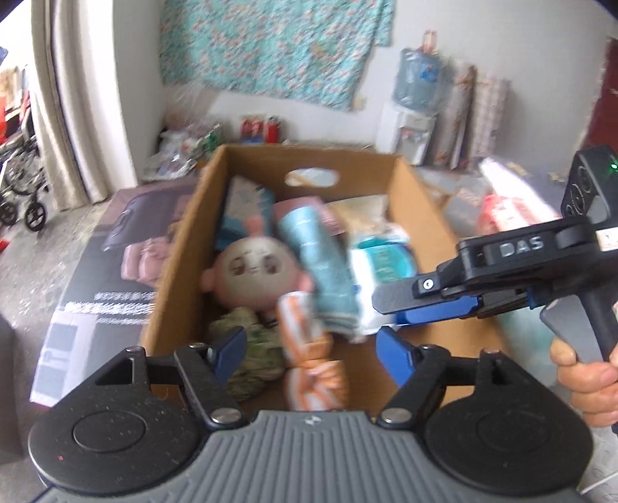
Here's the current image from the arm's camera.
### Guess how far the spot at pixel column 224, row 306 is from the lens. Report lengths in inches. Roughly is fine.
12 in, roughly.

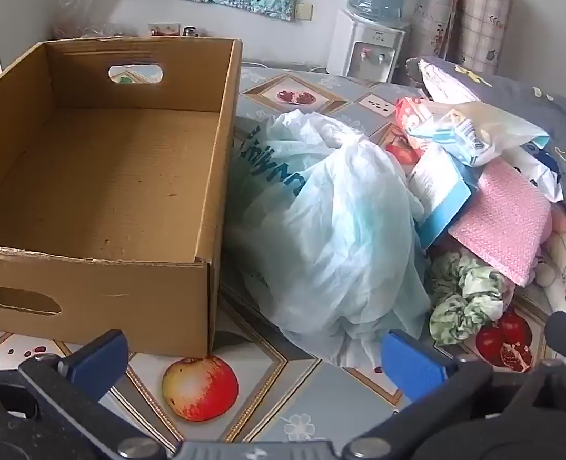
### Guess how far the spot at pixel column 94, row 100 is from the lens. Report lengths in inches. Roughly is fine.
20 in, roughly.

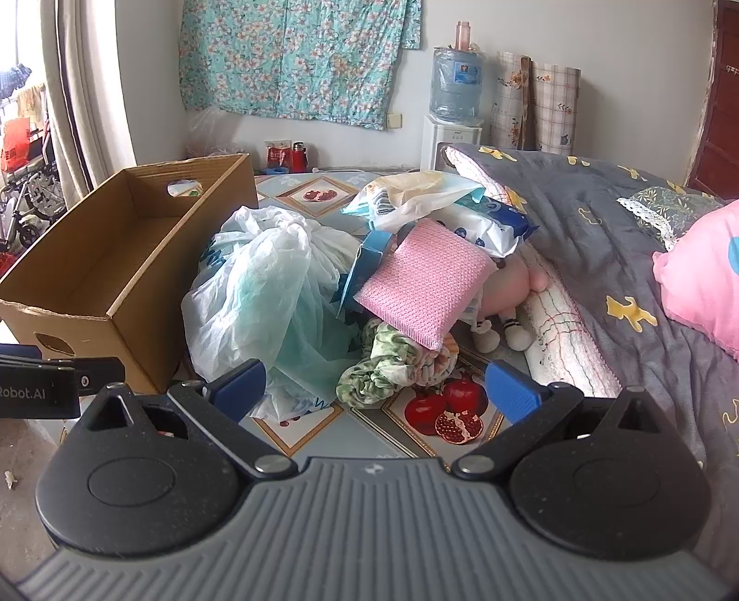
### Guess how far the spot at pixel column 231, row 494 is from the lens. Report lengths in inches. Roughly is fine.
2 in, roughly.

